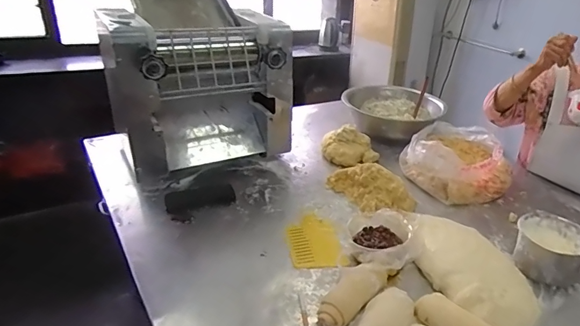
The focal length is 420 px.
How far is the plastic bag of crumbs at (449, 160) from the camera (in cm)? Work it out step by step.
Endpoints: (398, 162), (509, 162)
Physical span ≈ 34.4 cm
Span in the image = 509 − 398 = 111 px
Distance from the camera = focal length × physical span / span in the image = 420 × 34.4 / 111 = 130.2 cm
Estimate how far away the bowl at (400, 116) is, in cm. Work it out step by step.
Endpoints: (342, 101), (447, 106)
Physical span ≈ 40.1 cm
Span in the image = √((447 − 342)² + (106 − 101)²) = 105 px
Distance from the camera = focal length × physical span / span in the image = 420 × 40.1 / 105 = 160.4 cm
